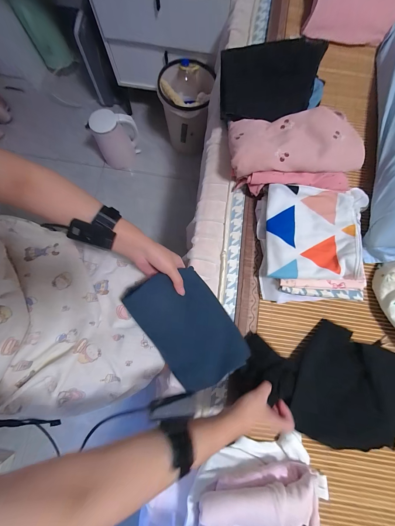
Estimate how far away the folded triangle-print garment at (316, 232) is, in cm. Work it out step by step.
Edge pixels: (265, 234), (361, 234)
Actual size ≈ 20.7 cm
Size in the image = 361 − 265 = 96 px
Focal length ≈ 220 px
Distance = focal length × actual size ÷ size in the image = 220 × 20.7 ÷ 96 = 47.4 cm
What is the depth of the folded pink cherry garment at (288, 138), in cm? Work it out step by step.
Edge pixels: (228, 146), (361, 138)
Actual size ≈ 30.3 cm
Size in the image = √((361 − 228)² + (146 − 138)²) = 133 px
Distance = focal length × actual size ÷ size in the image = 220 × 30.3 ÷ 133 = 50.1 cm
